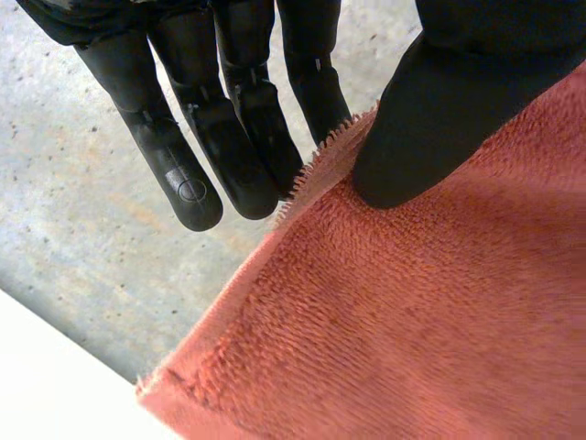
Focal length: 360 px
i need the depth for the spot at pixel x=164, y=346 54.6 cm
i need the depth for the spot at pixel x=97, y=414 51.4 cm
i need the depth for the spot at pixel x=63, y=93 59.2 cm
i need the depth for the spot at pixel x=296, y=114 55.6 cm
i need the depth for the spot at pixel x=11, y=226 58.3 cm
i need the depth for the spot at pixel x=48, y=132 58.9 cm
